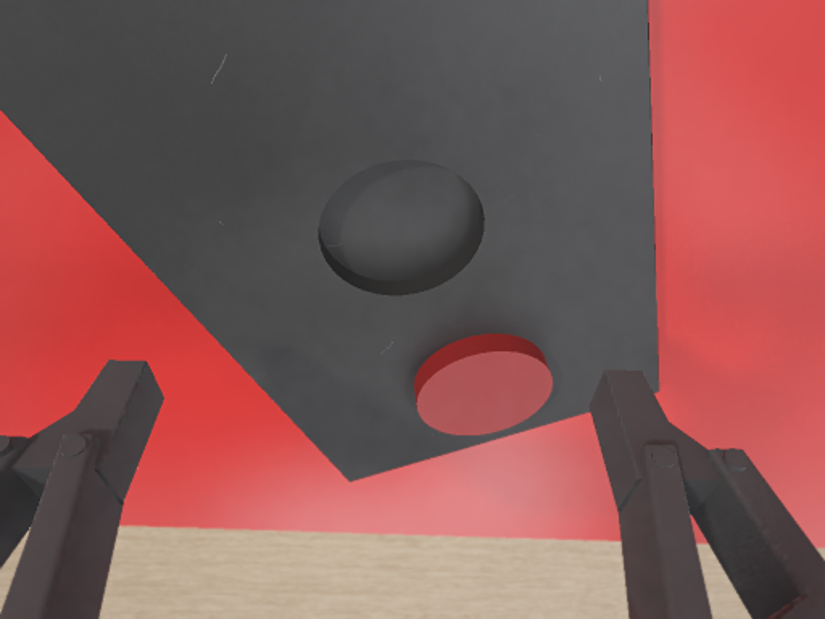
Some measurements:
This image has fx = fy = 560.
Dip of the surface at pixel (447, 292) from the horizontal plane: 1 degree
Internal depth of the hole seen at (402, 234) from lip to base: 0.7 centimeters
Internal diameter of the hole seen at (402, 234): 4.6 centimeters
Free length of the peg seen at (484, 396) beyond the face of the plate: 0.8 centimeters
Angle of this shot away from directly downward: 45 degrees
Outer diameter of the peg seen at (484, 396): 4.9 centimeters
